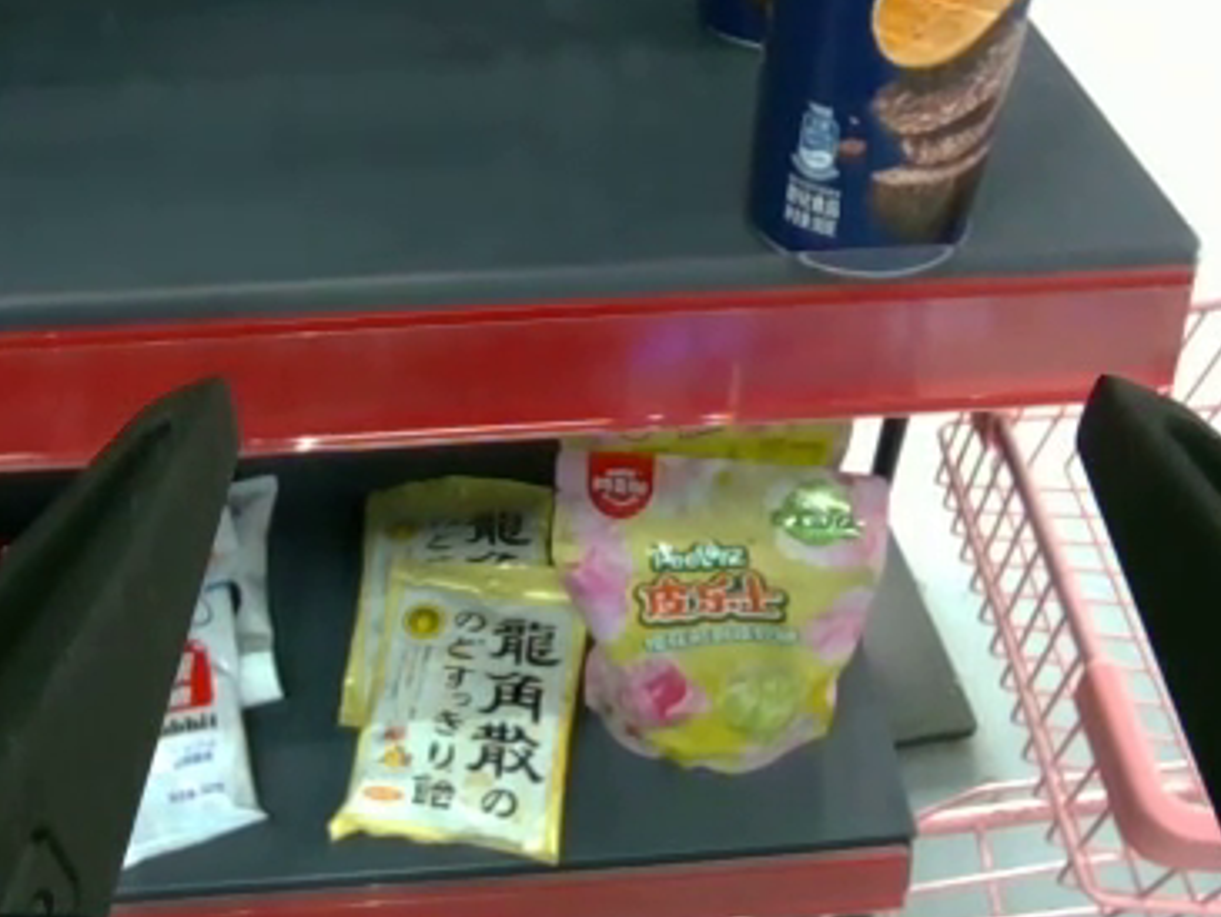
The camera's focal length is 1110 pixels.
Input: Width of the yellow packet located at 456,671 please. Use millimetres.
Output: 116
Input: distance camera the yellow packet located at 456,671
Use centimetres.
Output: 68.1
